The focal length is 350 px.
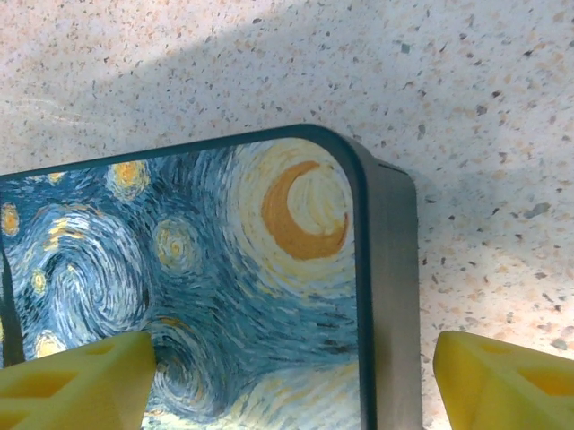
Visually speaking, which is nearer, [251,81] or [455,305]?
[455,305]

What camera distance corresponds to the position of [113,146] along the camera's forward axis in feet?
0.705

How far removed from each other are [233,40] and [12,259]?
13.2 cm

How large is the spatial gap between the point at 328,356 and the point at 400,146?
0.091 m

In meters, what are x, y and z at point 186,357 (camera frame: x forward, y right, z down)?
(0.089, -0.026, 0.036)

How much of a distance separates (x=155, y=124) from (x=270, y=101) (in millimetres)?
75

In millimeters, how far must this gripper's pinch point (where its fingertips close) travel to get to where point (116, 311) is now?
53

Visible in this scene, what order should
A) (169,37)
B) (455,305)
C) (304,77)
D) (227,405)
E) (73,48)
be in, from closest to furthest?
(227,405) < (455,305) < (304,77) < (169,37) < (73,48)

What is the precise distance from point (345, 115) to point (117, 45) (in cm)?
15.5

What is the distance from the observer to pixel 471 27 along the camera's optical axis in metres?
0.120

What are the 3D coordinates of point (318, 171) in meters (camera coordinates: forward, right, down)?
(0.069, 0.006, -0.009)

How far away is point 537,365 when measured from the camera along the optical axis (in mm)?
70

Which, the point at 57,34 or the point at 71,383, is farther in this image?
the point at 57,34

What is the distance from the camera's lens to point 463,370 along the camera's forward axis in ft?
0.259

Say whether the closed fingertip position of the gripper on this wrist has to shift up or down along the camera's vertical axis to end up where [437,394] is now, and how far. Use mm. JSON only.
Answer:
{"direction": "down", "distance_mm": 32}

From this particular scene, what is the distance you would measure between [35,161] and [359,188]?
0.281m

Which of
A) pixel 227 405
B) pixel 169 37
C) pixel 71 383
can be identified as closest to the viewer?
pixel 71 383

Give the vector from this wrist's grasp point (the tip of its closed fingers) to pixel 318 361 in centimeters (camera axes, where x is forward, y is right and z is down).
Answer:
(-2.2, 0.5, -0.6)

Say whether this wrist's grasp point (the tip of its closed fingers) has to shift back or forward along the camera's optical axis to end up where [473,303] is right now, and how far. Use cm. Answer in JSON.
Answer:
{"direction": "forward", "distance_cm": 3.2}

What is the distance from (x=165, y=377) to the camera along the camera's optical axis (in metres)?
0.094

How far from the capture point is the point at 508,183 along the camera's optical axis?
0.386 feet

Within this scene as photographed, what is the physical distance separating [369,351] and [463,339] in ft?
0.099

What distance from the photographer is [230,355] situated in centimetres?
8.2

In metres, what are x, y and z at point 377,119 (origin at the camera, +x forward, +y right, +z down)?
(0.138, 0.035, -0.039)

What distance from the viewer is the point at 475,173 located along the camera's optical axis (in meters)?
0.122

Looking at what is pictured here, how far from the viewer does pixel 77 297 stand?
11.2cm

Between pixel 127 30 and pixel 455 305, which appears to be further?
pixel 127 30
